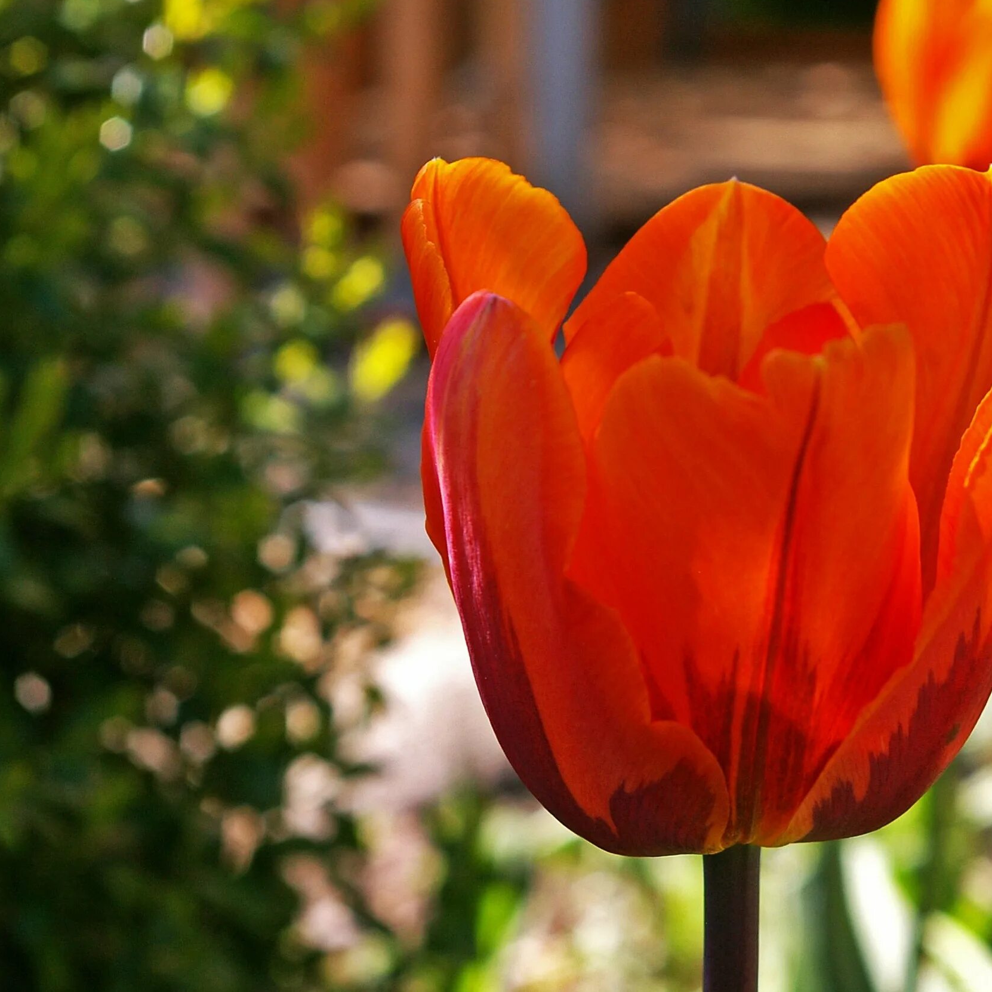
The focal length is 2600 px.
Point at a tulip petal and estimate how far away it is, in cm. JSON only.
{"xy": [545, 616], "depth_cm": 24.8}
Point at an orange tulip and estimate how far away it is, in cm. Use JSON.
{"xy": [746, 487], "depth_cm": 24.6}
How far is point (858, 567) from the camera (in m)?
0.25
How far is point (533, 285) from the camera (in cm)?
27.0
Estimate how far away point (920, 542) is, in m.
0.26
